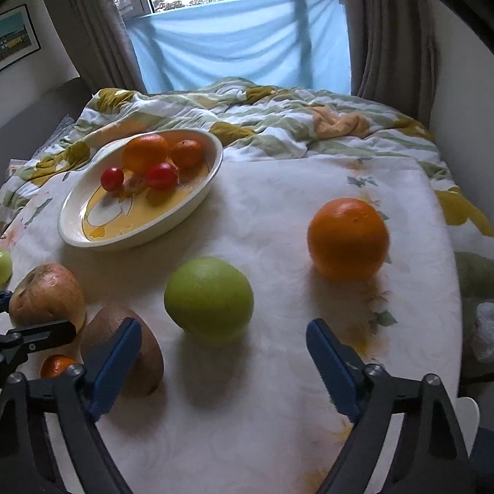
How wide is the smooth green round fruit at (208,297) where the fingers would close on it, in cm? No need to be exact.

About 5 centimeters across.

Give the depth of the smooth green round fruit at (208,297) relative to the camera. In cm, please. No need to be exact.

It's about 12 centimeters away.

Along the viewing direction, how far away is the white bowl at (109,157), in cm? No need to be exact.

Close to 28 centimeters.

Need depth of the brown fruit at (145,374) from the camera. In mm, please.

Roughly 115 millimeters from the viewpoint.

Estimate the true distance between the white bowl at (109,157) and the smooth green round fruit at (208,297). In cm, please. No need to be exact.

About 28 centimeters, straight-line.

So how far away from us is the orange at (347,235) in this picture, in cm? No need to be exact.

It's 12 centimeters away.

